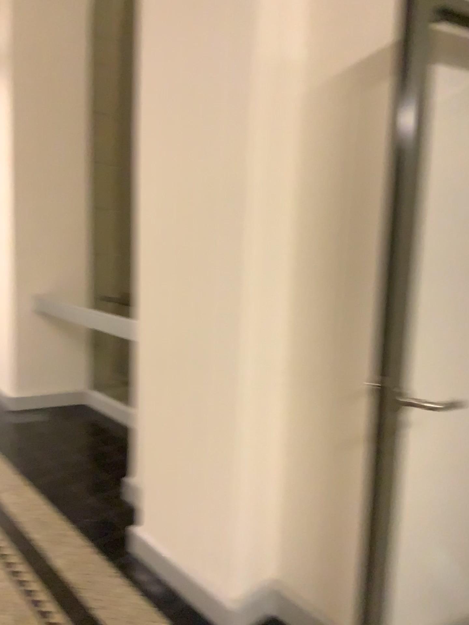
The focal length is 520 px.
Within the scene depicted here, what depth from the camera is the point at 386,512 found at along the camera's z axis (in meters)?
1.47

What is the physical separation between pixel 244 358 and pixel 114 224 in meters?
3.11

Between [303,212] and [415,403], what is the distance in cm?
77

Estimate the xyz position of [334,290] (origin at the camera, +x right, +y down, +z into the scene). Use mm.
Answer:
(344, -70, 1814)

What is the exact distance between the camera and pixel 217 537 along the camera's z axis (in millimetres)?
2018

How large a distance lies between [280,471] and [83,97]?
11.7 feet

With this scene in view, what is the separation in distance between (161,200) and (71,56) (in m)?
2.76

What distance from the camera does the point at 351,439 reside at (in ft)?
5.87

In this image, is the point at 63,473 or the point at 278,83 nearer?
the point at 278,83

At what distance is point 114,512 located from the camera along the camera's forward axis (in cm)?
274

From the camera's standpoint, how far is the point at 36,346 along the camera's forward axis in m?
4.25

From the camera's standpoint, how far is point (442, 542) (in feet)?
5.97

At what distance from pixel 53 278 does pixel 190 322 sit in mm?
2621

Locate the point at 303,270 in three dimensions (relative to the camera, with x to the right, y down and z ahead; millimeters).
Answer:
(247, -145, 1914)

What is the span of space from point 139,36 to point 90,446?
2.60 meters

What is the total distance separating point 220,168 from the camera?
73.8 inches

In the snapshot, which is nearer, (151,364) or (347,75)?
(347,75)

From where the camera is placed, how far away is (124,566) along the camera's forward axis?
2.35 metres

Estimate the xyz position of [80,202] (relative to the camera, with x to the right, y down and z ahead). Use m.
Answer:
(-1.30, -0.91, 4.40)

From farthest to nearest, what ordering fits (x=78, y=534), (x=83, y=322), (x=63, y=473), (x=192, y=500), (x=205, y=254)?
(x=83, y=322), (x=63, y=473), (x=78, y=534), (x=192, y=500), (x=205, y=254)

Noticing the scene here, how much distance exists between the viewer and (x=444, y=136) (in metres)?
1.59

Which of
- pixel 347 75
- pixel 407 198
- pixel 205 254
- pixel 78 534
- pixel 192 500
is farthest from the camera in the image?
pixel 78 534
